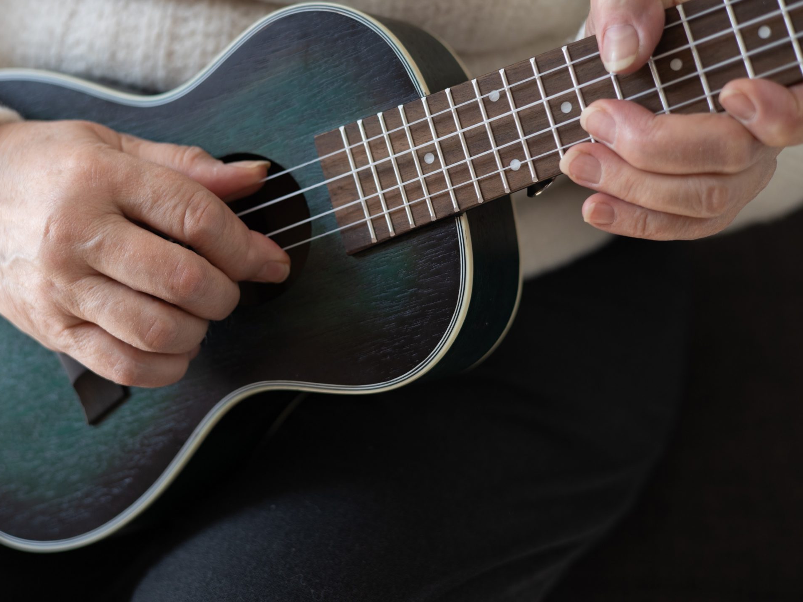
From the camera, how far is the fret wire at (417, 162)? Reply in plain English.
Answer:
It's about 28.5cm away.
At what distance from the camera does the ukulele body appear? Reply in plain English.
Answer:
The depth is 32.9cm.
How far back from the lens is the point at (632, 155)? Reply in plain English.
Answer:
Maybe 24.2cm.
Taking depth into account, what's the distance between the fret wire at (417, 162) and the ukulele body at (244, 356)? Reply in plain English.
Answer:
Close to 10.6cm.
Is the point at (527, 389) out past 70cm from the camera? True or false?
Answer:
False
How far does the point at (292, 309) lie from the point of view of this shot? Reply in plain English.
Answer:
I'd estimate 32.1cm.
